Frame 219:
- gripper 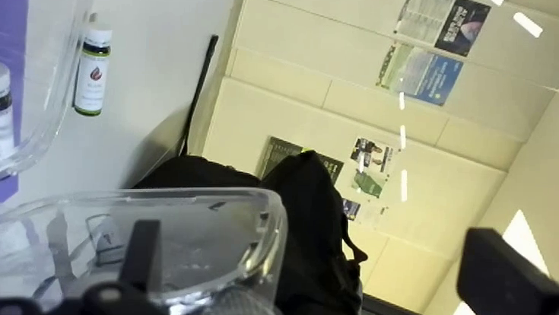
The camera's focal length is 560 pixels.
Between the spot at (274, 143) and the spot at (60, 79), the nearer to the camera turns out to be the spot at (60, 79).
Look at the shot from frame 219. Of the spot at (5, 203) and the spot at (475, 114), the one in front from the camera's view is the spot at (5, 203).
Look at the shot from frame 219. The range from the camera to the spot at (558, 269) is 3.85 m.
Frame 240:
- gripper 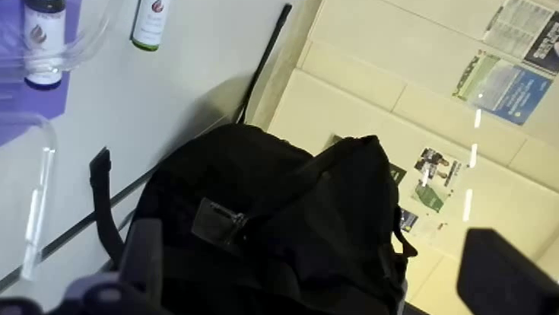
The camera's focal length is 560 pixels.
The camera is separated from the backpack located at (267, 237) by 0.64 m.
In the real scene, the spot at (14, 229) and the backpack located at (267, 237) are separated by 0.29 m, point to point.
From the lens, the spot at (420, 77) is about 4.64 m away.
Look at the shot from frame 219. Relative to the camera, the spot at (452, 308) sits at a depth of 5.17 m.
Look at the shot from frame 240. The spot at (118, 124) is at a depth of 0.54 m.
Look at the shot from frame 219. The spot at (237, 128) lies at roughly 5.07 m from the camera.
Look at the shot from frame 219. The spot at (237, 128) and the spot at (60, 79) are 4.65 m apart.
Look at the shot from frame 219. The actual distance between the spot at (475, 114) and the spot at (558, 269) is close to 1.42 m.
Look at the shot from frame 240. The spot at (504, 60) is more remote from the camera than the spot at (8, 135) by 4.10 m.
